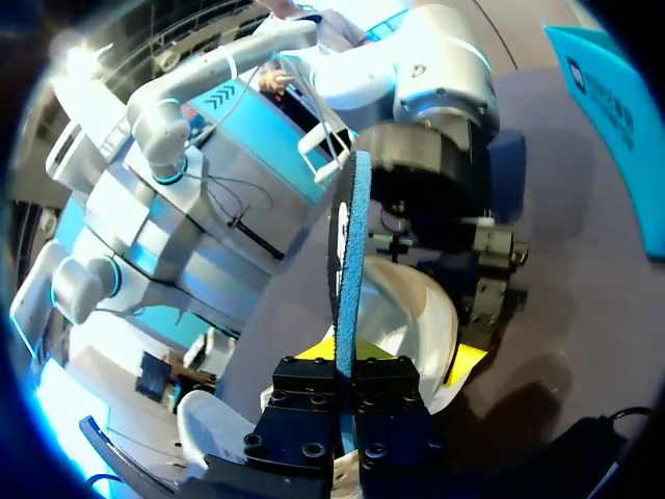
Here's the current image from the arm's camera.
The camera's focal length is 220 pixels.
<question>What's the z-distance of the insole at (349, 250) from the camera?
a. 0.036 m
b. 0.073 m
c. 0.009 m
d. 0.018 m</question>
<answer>b. 0.073 m</answer>
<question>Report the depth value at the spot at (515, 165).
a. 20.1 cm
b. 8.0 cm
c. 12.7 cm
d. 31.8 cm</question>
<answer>a. 20.1 cm</answer>
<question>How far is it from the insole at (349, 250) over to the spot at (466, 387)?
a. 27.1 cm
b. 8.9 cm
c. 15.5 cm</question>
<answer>c. 15.5 cm</answer>
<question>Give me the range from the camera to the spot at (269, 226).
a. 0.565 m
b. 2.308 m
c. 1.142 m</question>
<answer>b. 2.308 m</answer>
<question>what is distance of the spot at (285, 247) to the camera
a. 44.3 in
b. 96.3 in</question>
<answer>b. 96.3 in</answer>
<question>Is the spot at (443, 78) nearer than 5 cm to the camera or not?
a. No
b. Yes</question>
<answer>a. No</answer>
